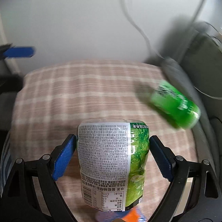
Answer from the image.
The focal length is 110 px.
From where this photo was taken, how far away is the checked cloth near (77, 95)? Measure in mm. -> 210 mm.
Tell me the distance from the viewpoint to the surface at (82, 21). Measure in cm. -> 19.8 cm.
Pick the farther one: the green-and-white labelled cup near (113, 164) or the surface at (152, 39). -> The surface at (152, 39).
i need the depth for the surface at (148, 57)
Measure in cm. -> 34.0 cm.
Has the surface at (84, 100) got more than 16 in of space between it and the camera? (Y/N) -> N.
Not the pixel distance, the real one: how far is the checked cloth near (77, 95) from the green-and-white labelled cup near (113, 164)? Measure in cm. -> 16.8 cm.
